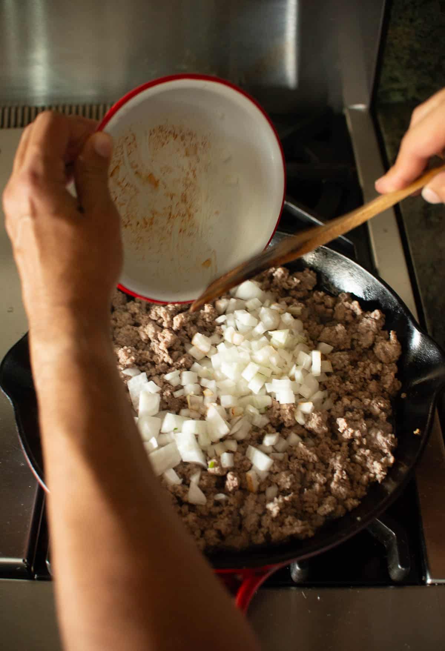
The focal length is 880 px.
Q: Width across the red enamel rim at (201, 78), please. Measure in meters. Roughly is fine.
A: Around 0.15 m.
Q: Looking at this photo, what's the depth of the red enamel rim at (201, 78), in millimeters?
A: Around 624 mm.
